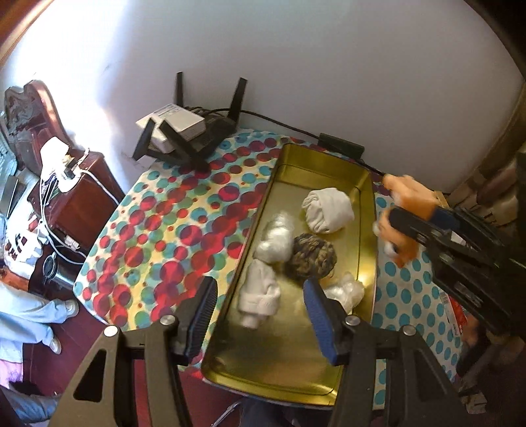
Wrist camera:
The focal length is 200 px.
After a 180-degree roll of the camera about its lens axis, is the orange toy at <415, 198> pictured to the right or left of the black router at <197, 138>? left
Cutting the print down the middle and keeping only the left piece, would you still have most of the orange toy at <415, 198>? no
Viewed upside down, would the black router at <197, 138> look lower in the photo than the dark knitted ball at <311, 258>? yes
